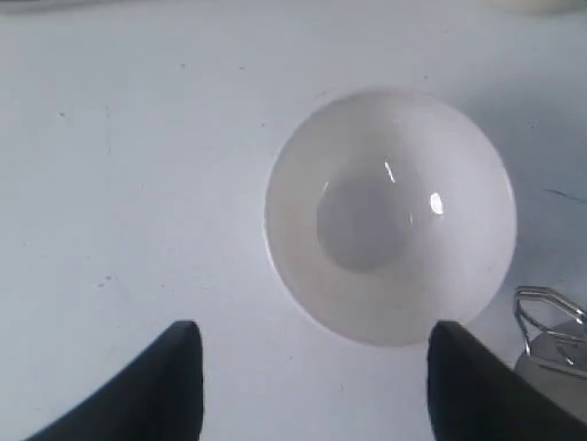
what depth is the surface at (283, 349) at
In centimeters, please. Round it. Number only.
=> 27
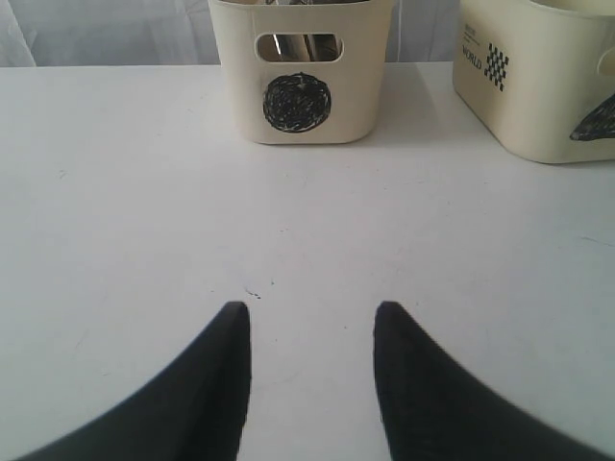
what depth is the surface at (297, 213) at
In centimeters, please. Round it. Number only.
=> 41
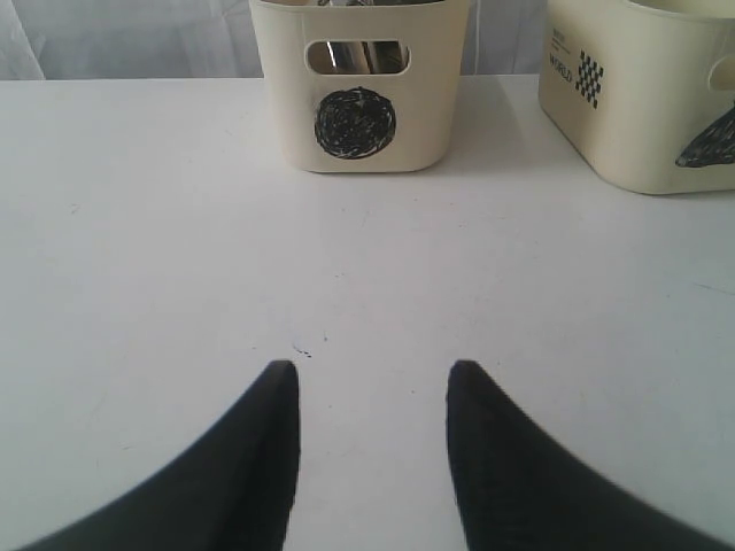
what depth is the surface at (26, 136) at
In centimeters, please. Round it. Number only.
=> 58
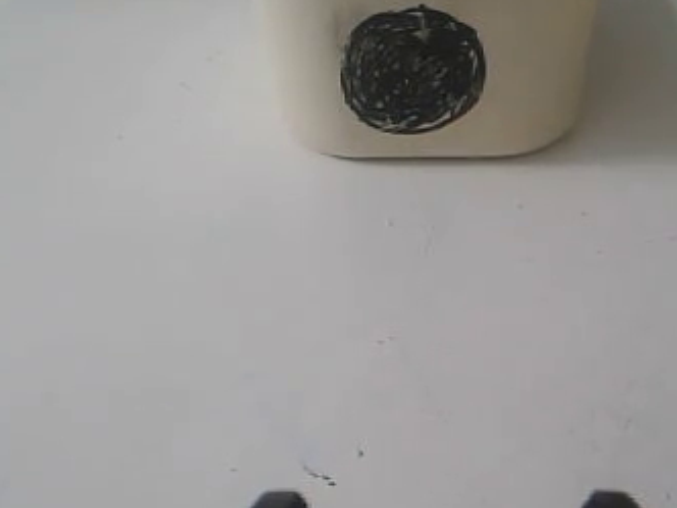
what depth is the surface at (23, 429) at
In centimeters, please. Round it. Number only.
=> 36
